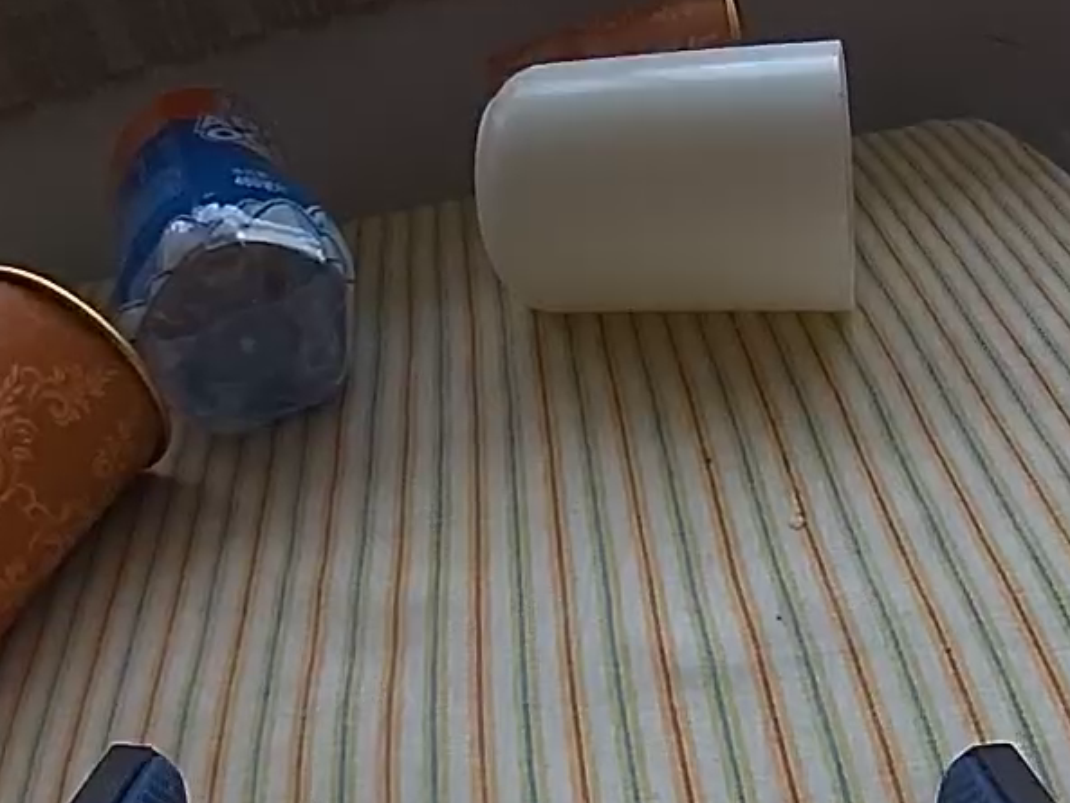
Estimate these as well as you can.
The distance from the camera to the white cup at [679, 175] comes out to 267 mm.
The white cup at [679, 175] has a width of 68 mm.
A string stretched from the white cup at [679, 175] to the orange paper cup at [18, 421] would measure 168 mm.
